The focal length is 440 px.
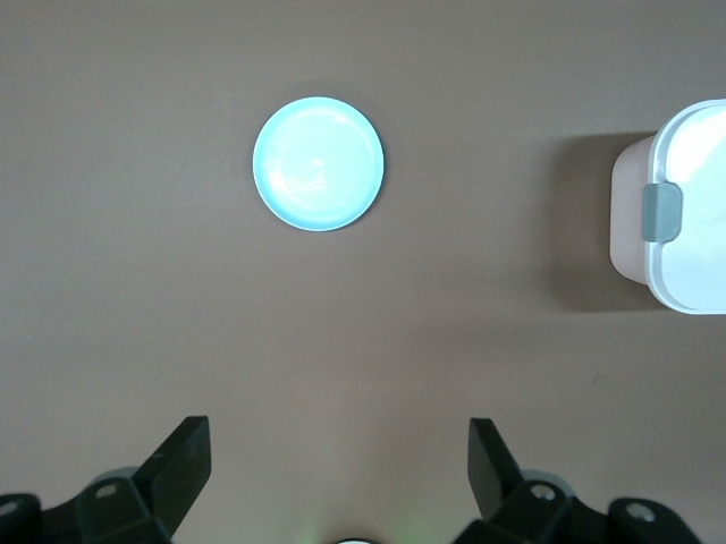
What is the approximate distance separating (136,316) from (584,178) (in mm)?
701

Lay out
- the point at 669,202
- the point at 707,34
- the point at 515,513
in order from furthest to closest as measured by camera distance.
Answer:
the point at 707,34
the point at 669,202
the point at 515,513

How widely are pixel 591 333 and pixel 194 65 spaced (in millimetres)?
704

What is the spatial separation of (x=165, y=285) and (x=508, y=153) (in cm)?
54.6

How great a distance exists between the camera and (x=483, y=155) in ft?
2.068

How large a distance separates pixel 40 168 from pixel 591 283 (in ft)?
2.745

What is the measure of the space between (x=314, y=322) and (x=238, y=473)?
0.924 feet

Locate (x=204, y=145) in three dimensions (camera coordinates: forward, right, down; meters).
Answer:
(0.636, -0.235, -0.191)

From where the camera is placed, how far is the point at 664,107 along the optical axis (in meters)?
0.616

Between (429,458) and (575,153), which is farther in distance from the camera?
(429,458)

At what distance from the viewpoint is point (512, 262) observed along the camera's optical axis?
650 mm

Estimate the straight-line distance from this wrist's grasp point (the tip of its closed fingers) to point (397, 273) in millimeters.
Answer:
500

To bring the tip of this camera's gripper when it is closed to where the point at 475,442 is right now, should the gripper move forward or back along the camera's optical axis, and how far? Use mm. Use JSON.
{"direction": "back", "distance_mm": 22}

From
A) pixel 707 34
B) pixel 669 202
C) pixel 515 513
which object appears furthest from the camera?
pixel 707 34

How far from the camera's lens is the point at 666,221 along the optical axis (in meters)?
0.483

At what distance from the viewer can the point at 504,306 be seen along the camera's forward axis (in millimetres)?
660

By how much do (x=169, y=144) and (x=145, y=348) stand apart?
0.313m

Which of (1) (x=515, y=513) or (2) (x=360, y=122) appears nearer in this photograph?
(1) (x=515, y=513)

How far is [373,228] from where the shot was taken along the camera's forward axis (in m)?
0.648

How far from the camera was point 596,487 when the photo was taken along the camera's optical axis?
69.8 centimetres

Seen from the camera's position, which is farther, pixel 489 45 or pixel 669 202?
pixel 489 45

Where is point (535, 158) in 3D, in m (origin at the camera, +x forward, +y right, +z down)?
(0.629, 0.243, -0.171)

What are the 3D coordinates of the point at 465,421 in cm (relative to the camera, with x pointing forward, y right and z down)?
(68.6, 15.5, 22.6)

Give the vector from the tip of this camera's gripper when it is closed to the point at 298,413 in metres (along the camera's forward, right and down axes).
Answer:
(0.525, -0.096, 0.152)

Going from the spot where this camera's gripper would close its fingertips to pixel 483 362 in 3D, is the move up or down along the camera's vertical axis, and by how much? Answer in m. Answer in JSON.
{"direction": "down", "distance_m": 0.068}

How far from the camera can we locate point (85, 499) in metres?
0.102

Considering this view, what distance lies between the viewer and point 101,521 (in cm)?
9.3
